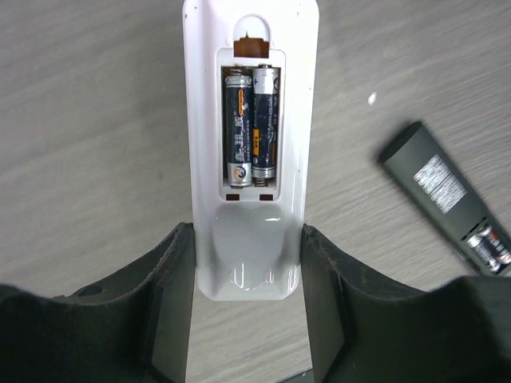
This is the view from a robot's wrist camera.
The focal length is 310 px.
Query: Tell me the distance from the camera to the battery at (265, 76).
Result: 0.116 metres.
